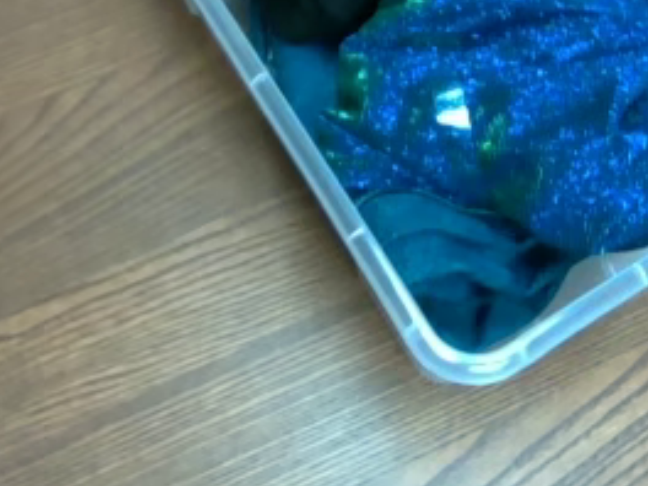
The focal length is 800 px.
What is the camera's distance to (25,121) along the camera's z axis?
48.0 cm

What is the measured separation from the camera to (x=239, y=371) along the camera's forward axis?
16.72 inches

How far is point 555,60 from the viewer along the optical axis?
1.067ft

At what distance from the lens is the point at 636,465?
0.401 meters

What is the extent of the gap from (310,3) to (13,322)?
23.3 cm

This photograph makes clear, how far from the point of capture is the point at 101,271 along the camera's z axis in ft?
1.466

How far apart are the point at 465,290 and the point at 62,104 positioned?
0.931ft

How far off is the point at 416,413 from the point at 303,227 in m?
0.119

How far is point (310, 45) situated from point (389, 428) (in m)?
0.199

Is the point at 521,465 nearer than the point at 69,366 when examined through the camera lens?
Yes

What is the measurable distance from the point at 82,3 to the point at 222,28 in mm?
208

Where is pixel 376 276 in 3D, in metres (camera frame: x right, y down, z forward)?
(0.020, 0.012, 0.302)

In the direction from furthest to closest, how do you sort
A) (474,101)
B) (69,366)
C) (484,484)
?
1. (69,366)
2. (484,484)
3. (474,101)

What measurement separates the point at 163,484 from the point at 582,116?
0.880 feet

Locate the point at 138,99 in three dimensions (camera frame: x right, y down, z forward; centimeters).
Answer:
(-11.1, -8.7, 48.2)

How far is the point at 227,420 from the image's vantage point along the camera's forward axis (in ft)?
1.368

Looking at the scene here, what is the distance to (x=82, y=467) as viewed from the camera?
41.2 centimetres

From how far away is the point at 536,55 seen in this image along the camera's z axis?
1.077 ft

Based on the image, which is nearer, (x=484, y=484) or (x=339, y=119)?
(x=339, y=119)

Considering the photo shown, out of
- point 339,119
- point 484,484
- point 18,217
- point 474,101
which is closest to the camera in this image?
point 474,101

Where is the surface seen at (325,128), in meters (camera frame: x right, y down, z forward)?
(0.001, -0.050, 0.346)

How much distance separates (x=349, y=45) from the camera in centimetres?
36.7

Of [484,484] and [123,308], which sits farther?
[123,308]
